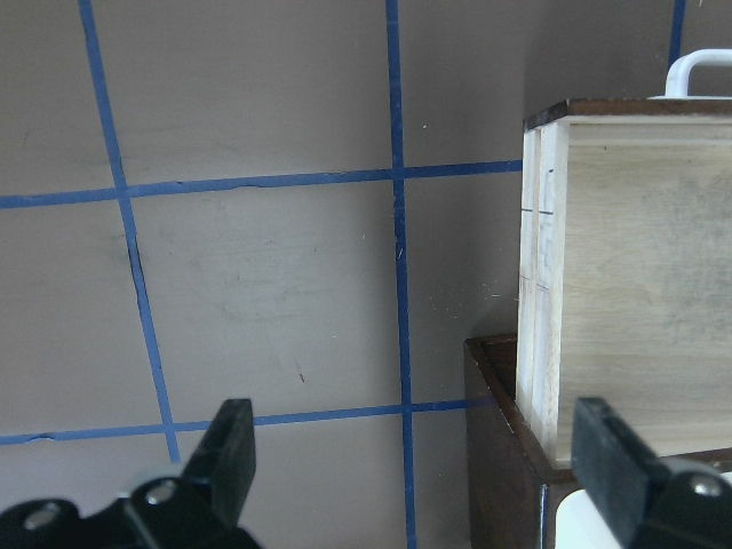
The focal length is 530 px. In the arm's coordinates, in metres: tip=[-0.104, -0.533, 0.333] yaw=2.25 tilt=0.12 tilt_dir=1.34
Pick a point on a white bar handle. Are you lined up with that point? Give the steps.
White bar handle: at (713, 57)
Going straight down, the gripper lands at: (368, 207)
Error right in the image ~ 0.208 m
Error up in the image ~ 0.110 m
Image right, in the arm's axes = (cos(yaw), sin(yaw)) = (cos(2.25), sin(2.25)) = (-0.628, 0.778)
Image up, in the arm's axes = (-sin(yaw), cos(yaw)) = (-0.778, -0.628)
Move = error right * image right + error up * image up = 0.208 * (-0.628, 0.778) + 0.110 * (-0.778, -0.628) = (-0.216, 0.093) m
New position = tip + move = (-0.104, -0.533) + (-0.216, 0.093) = (-0.320, -0.440) m
Length of the move = sqrt((-0.216)**2 + 0.093**2) = 0.235 m
Lined up (within 0.02 m)? 0.235 >= 0.02, so no
